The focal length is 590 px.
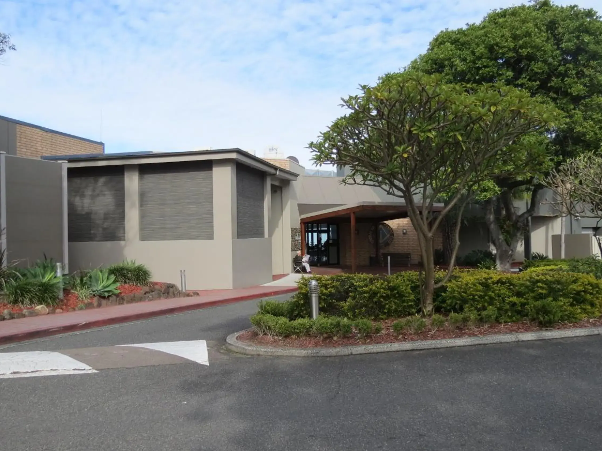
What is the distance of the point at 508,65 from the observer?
21.6 m

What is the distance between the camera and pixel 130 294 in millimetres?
15246

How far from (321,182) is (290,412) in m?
25.7

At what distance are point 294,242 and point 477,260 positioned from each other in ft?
30.4

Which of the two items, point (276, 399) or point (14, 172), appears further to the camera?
point (14, 172)

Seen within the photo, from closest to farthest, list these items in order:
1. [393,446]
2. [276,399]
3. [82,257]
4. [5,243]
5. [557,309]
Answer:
1. [393,446]
2. [276,399]
3. [557,309]
4. [5,243]
5. [82,257]

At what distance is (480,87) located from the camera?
30.5 ft

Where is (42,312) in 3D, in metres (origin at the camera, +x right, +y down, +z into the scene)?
(-5.58, 1.89, 12.63)

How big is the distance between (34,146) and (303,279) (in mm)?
17217

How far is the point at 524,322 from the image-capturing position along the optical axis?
9.23 m

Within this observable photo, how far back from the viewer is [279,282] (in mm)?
22174

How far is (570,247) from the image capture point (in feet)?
91.7

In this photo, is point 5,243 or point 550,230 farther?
point 550,230

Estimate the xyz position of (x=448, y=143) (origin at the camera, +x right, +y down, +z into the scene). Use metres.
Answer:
(2.20, -1.23, 8.90)

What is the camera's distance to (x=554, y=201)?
78.2 feet

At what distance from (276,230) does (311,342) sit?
17.5 meters

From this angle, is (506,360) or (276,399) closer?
(276,399)

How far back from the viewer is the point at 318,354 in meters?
8.05

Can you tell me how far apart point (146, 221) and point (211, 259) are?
2650 mm

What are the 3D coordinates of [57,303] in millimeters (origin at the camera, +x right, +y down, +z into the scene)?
(-5608, 1793, 13477)

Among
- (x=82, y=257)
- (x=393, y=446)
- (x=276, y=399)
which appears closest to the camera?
(x=393, y=446)

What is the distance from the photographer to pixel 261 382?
680 cm

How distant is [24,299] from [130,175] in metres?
7.47
